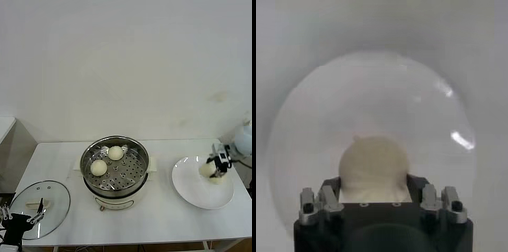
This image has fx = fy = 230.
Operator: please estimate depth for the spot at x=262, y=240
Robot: From where the picture was taken, the spot at x=262, y=240 is about 29.3 centimeters away.
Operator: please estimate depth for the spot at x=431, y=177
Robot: From where the picture was taken, the spot at x=431, y=177 is about 37.0 centimeters away.
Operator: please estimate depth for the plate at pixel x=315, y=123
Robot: From where the picture was taken, the plate at pixel x=315, y=123 is about 31.0 centimeters away.
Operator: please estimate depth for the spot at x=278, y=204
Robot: From where the picture was taken, the spot at x=278, y=204 is about 28.6 centimeters away.
